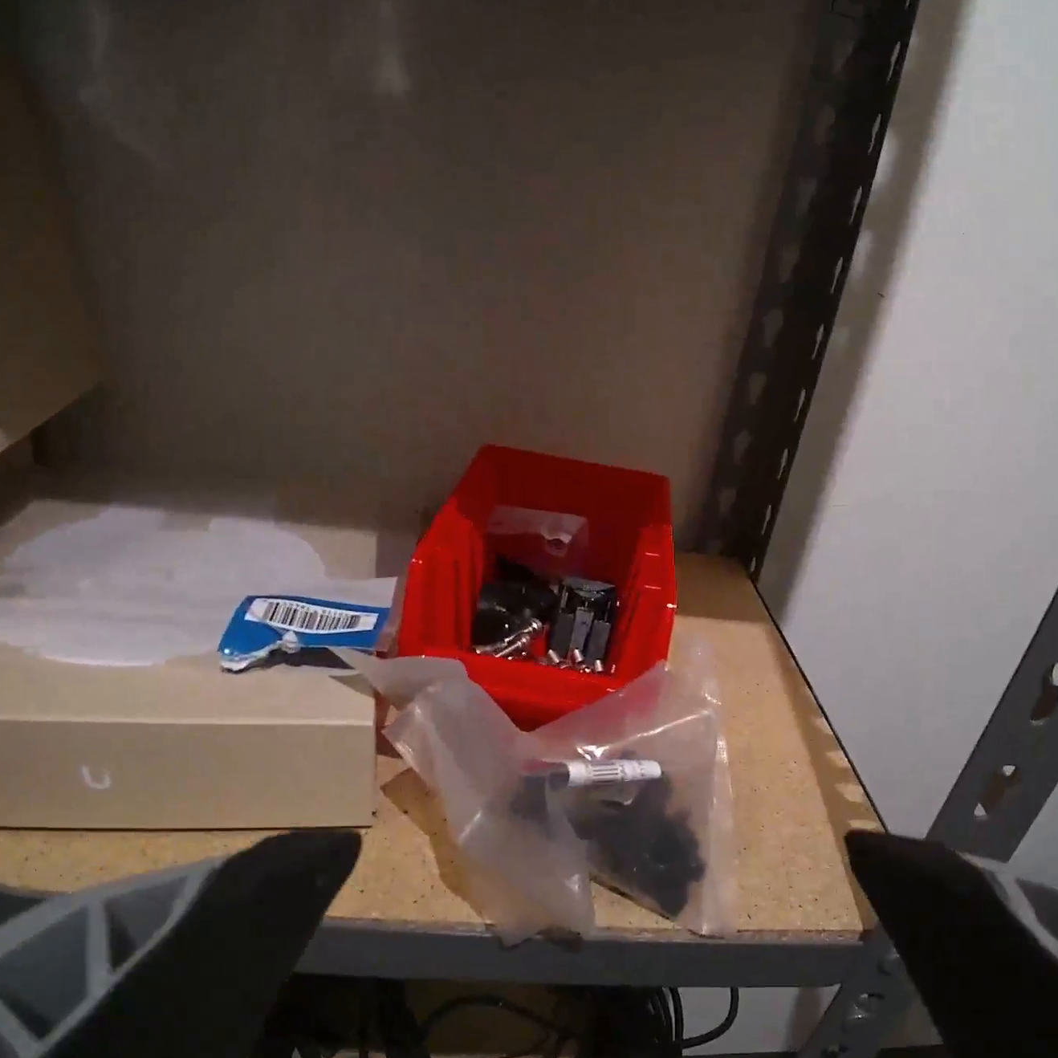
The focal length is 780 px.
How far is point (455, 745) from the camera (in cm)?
23.5
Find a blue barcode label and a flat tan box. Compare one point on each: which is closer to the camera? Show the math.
Blue barcode label: at (300, 624), depth ≈ 28.0 cm
Flat tan box: at (107, 723), depth ≈ 23.0 cm
Comparison: 23.0 < 28.0
Closer to the camera: flat tan box
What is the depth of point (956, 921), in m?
0.09
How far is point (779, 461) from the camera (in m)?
0.49
